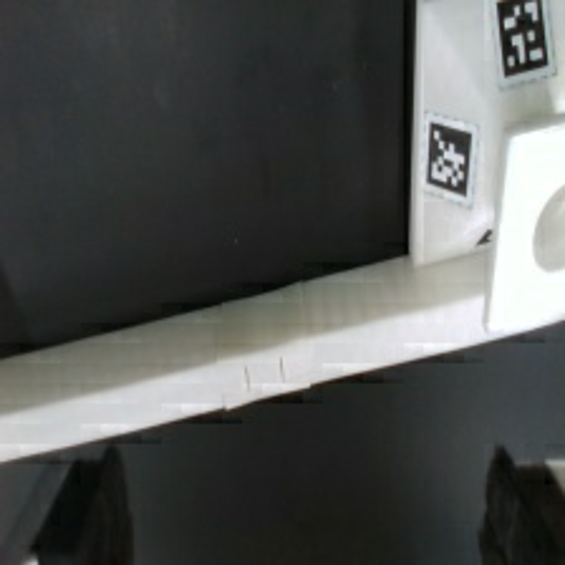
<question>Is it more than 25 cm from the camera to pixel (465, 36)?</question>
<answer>Nope.</answer>
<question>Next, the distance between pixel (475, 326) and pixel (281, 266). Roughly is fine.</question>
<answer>I get 11 cm.</answer>
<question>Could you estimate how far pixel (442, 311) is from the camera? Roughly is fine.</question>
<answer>Roughly 22 cm.</answer>
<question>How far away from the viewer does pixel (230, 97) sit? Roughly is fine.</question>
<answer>The depth is 20 cm.</answer>
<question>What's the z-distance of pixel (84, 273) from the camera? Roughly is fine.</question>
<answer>Maybe 23 cm.</answer>
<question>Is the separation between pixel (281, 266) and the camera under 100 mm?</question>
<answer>Nope.</answer>
